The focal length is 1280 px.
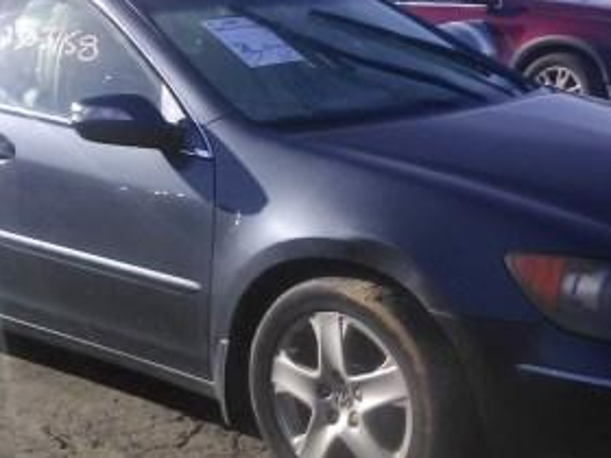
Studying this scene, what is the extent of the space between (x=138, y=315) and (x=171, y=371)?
0.20 m

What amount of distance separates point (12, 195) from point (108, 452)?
0.92m

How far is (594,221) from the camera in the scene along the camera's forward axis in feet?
10.7

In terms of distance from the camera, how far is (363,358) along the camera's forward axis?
3.45 meters

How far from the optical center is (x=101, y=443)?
13.4ft

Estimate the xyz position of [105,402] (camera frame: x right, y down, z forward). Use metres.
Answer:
(-0.70, 0.60, 4.45)

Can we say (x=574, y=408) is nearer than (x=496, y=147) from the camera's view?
Yes

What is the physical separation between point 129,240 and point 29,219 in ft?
1.60

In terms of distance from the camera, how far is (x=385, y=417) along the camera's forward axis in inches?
134

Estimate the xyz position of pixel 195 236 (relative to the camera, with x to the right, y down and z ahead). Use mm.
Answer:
(-323, 22, 3740)

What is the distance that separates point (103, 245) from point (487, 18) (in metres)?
7.06

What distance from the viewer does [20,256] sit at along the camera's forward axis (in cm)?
428

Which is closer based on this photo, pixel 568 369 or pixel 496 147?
pixel 568 369

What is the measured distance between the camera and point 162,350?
394 centimetres

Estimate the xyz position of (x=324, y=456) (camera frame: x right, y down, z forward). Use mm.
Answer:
(51, 631, 3562)

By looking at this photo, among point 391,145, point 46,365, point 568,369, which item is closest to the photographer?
point 568,369

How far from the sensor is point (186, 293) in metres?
3.79

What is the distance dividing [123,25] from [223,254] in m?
0.95

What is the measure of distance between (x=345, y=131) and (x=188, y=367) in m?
0.86

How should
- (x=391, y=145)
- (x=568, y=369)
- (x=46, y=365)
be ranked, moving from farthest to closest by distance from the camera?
(x=46, y=365), (x=391, y=145), (x=568, y=369)

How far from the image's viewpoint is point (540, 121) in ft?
13.5

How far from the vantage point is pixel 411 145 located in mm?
3695

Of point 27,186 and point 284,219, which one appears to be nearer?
point 284,219
